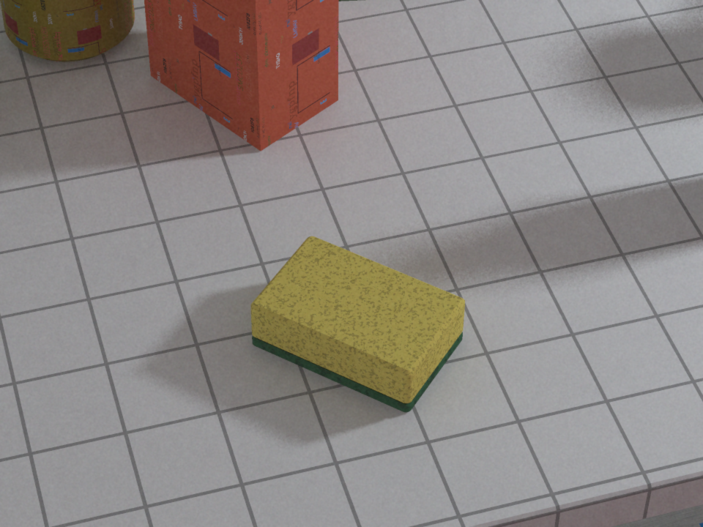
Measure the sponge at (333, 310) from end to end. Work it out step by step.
Actual span ≈ 9.9 cm
Endpoints: (269, 282), (446, 360)
Span in pixels = √((446 - 269)² + (360 - 282)²) = 193 px
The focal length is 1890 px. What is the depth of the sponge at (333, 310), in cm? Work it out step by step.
Distance from the camera = focal length · actual span / span in pixels = 1890 · 9.9 / 193 = 96.9 cm
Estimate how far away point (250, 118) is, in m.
1.07
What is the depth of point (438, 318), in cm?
95.1
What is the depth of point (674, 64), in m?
1.14
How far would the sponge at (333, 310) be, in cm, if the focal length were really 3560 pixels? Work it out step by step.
Distance from the camera = focal length · actual span / span in pixels = 3560 · 9.9 / 193 = 182.6 cm
